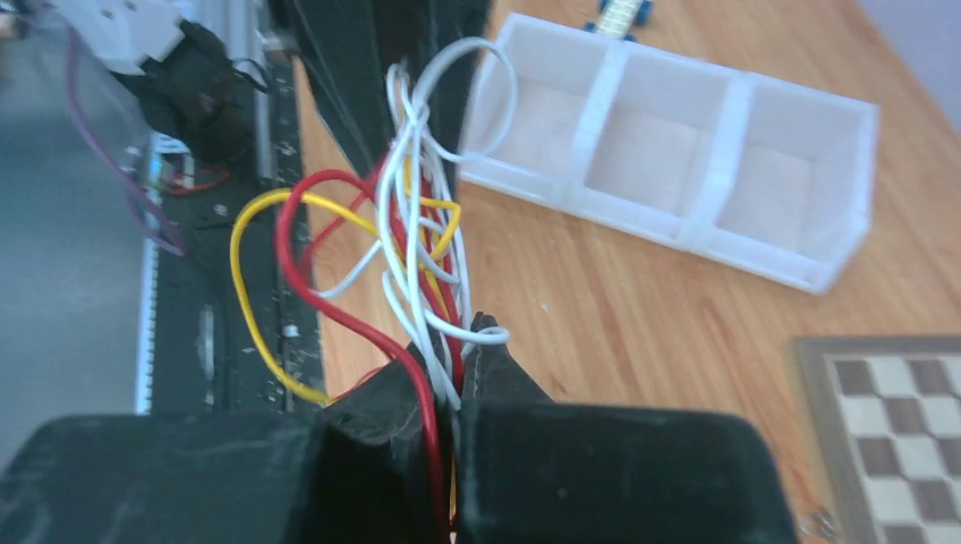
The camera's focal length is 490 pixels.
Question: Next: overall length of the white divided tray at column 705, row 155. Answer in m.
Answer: 0.344m

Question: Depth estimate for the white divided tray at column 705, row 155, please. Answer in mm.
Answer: 452mm

